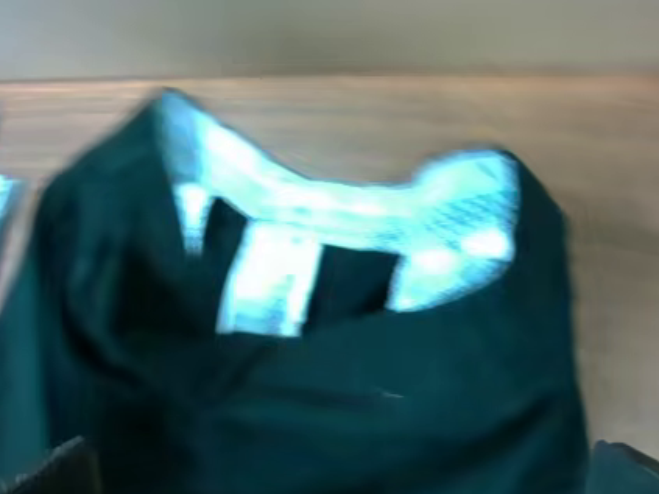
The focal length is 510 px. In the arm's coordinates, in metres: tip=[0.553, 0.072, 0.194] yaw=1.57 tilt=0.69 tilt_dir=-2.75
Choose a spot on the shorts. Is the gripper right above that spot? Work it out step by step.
Shorts: pixel (329, 407)
Spot straight below the gripper: (467, 411)
Gap right in the picture ~ -0.083 m
Gap up in the picture ~ 0.000 m
Picture right, in the arm's axes = (cos(yaw), sin(yaw)) = (cos(1.57), sin(1.57)) = (0.001, 1.000)
Picture up, in the arm's axes = (-sin(yaw), cos(yaw)) = (-1.000, 0.001)
Move = gap right * picture right + gap up * picture up = -0.083 * (0.001, 1.000) + 0.000 * (-1.000, 0.001) = (0.000, -0.083) m
Goal = tip + move = (0.553, 0.072) + (0.000, -0.083) = (0.553, -0.011) m
Distance to move = sqrt(0.000**2 + (-0.083)**2) = 0.083 m
Lined up (within 0.02 m)? 0.083 >= 0.02, so no
